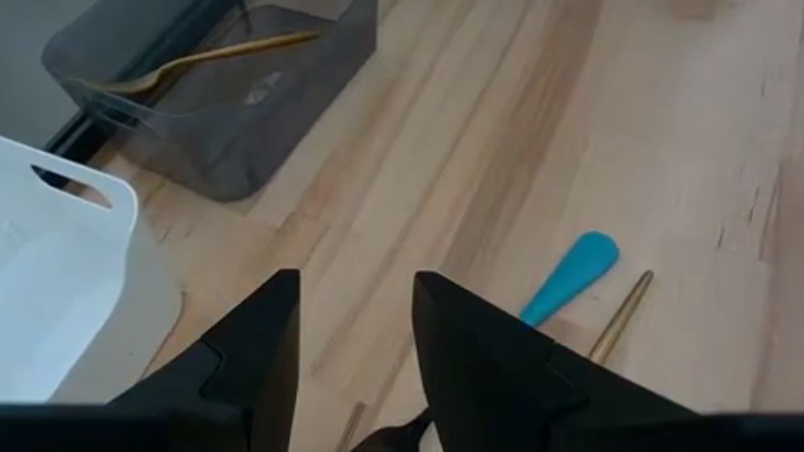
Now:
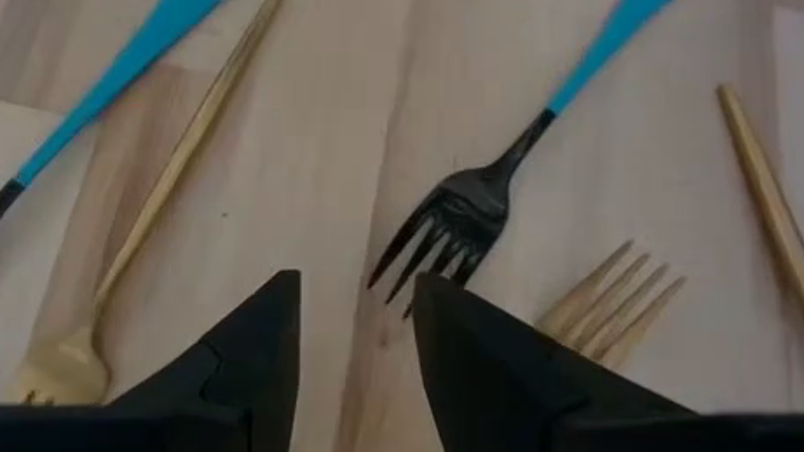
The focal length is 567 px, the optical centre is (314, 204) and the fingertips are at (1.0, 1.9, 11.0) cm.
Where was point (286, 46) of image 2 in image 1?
[657, 320]
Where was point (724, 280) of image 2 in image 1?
out of view
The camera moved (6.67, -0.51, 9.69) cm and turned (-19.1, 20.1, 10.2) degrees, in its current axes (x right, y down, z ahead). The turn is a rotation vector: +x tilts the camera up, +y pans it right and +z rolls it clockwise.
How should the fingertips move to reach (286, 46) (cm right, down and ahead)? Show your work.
Same point in image 1: (657, 320)
Lens distortion: small
With the camera's turn undone = (657, 320) rotated by (19.1, -20.1, -10.2) degrees = (422, 87)
Disparity in x = 422 - 286 = 136 px
Pixels from centre = 422 - 314 = 108 px
Depth = (focal length × move right - pixels from centre × move ahead) / disparity = (567 × 6.67 - 108 × 9.69) / 136 = (3781.89 - 1046.52) / 136 = 2735.37 / 136 = 20.1 cm
Right of the camera = (x - centre x) × depth / focal length = (286 - 314) × 20.1 / 567 = -1.0 cm
Down from the camera = (y - centre y) × depth / focal length = (46 - 204) × 20.1 / 567 = -5.6 cm
Offset = (right, down, depth) - fingertips = (-1.0, -5.6, 20.1) - (1.0, 1.9, 11.0) = (-2.0, -7.5, 9.1) cm
Between the fingers? no
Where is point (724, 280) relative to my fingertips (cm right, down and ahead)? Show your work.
Same point in image 1: out of view, so can't triangulate
Depth by eye ≈ 18.5 cm
Right of the camera ≈ 13.6 cm
Down from the camera ≈ 2.5 cm
Offset = (right, down, depth) - fingertips = (13.6, 2.5, 18.5) - (1.0, 1.9, 11.0) = (12.6, 0.6, 7.5) cm
Between the fingers? no
